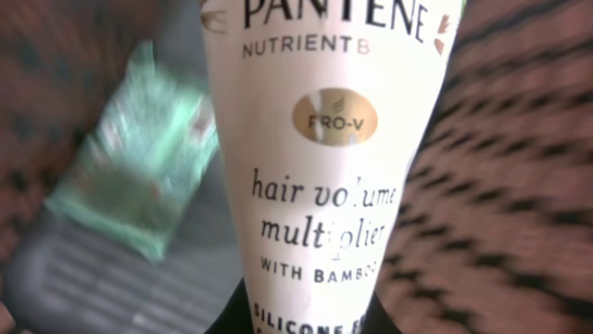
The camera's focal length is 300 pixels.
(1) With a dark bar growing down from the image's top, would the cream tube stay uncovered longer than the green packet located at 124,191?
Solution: No.
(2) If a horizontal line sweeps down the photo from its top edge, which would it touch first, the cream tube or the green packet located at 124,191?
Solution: The cream tube.
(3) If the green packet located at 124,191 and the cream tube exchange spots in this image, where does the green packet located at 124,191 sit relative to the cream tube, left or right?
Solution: Right.
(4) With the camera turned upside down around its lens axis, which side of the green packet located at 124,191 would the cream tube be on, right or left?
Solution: Left.
